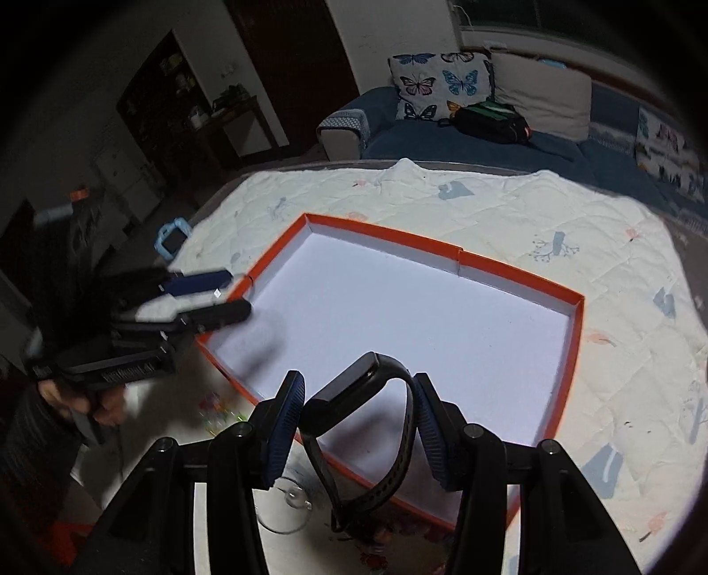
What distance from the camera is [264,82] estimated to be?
1718 millimetres

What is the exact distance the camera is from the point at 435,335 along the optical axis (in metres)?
0.198

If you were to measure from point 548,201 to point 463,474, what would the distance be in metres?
0.313

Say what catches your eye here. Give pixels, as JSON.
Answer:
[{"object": "black fitness band", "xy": [370, 425]}]

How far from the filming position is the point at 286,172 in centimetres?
45.5

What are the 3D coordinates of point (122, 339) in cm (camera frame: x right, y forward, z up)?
(-12.5, 10.6, -1.8)

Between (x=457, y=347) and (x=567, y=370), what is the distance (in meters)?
0.086

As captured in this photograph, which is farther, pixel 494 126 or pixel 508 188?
pixel 494 126

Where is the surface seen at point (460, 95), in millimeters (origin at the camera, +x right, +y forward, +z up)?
(598, 1119, 1205)

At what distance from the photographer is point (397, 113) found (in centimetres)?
135.6

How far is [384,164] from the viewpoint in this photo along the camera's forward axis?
0.368 meters

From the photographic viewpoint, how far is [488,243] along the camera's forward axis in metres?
0.232

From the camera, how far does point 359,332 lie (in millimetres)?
218

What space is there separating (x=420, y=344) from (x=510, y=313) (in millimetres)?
78

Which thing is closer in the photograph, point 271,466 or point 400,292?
point 271,466

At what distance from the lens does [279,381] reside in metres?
0.210

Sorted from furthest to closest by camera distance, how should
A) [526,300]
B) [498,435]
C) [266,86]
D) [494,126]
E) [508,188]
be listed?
1. [266,86]
2. [494,126]
3. [508,188]
4. [526,300]
5. [498,435]

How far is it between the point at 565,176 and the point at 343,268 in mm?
1102
